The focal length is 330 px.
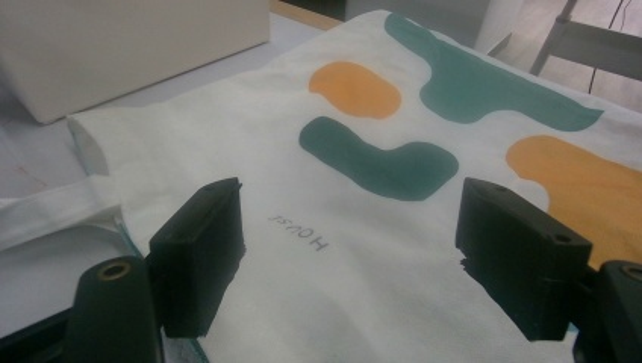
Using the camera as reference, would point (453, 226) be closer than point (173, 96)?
Yes

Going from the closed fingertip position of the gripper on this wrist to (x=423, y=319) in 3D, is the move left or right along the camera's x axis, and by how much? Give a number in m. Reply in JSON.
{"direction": "right", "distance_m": 0.040}

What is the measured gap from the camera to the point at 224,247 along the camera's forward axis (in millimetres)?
84

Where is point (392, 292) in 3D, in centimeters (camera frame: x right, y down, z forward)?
(3.6, 5.6, 16.5)

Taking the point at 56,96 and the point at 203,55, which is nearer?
the point at 56,96

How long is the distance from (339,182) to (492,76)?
0.637 ft

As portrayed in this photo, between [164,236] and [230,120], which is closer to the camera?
[164,236]

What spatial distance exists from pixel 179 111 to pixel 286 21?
277 millimetres

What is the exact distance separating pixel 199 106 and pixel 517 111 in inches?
11.16

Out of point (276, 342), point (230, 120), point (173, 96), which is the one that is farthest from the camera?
point (173, 96)

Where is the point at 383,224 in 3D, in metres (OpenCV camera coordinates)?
(0.038, 0.026, 0.199)

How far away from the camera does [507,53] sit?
1998mm

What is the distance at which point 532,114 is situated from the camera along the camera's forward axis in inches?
11.15

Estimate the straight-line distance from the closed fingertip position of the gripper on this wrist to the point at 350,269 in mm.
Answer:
76

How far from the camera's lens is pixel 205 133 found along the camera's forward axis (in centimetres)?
27.4

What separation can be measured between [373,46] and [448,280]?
26.9 cm

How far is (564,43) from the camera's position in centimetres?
137.1

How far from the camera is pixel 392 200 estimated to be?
21.7cm

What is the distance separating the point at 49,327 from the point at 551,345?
177mm

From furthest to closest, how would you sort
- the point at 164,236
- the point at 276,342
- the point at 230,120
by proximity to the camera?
the point at 230,120 → the point at 276,342 → the point at 164,236

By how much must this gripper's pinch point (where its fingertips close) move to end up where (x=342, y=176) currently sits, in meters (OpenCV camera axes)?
(0.007, -0.010, 0.123)

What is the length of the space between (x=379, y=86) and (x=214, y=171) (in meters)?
0.176

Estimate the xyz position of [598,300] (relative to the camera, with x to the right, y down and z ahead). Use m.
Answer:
(0.054, 0.023, 0.063)

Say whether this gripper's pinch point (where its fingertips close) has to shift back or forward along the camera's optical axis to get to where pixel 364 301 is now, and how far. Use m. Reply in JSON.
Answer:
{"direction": "forward", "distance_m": 0.049}

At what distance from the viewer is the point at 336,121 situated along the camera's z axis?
282mm

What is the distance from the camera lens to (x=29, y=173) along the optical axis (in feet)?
0.823

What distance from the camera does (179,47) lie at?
0.347 meters
